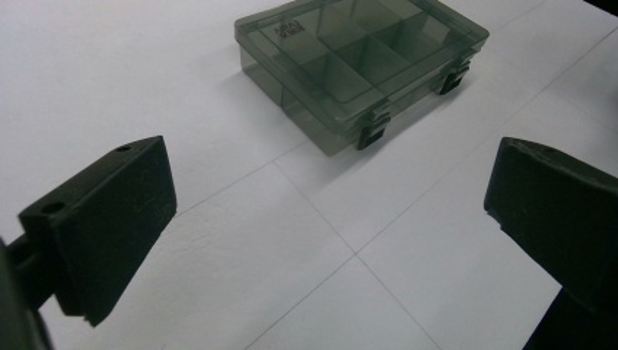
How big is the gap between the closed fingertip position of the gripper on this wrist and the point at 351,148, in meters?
0.158

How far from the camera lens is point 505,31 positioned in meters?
0.398

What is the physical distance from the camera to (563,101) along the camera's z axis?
0.337 metres

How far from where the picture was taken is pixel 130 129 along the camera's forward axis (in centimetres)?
24.2

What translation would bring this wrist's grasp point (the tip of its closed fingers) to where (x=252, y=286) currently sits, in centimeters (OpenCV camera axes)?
(-3.9, 7.2, 8.4)

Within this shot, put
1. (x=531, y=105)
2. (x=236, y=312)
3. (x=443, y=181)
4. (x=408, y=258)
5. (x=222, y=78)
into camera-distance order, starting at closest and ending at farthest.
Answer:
1. (x=236, y=312)
2. (x=408, y=258)
3. (x=443, y=181)
4. (x=222, y=78)
5. (x=531, y=105)

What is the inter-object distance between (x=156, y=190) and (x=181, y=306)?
0.126 m

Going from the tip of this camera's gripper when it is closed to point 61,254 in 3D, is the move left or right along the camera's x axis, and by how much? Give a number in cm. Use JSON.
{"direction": "left", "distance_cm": 4.9}

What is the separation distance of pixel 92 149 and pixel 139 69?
90mm

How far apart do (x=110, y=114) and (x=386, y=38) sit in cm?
25.2

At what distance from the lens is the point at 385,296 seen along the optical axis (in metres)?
0.200

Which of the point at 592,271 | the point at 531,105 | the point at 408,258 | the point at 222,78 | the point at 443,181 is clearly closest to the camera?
the point at 592,271

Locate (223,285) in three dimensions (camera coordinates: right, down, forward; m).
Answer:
(-0.051, 0.066, 0.190)

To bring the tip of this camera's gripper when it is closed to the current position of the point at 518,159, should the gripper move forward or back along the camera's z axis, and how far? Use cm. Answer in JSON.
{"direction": "back", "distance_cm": 2.9}

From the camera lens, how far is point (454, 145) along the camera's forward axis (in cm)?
28.0

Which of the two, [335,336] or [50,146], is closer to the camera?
[335,336]

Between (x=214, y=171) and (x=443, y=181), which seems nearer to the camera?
(x=214, y=171)

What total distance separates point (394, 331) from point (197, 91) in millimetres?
238

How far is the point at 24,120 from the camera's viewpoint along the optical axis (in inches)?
9.15

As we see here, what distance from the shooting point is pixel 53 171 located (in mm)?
214

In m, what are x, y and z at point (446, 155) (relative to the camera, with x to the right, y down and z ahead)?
(0.119, -0.017, 0.272)

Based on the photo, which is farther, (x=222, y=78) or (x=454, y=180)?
(x=222, y=78)

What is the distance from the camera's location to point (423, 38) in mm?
296

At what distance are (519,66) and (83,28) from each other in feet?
1.508

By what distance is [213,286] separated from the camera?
189 mm

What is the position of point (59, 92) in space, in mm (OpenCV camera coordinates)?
(-200, -66, 251)

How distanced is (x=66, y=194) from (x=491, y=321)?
0.233 metres
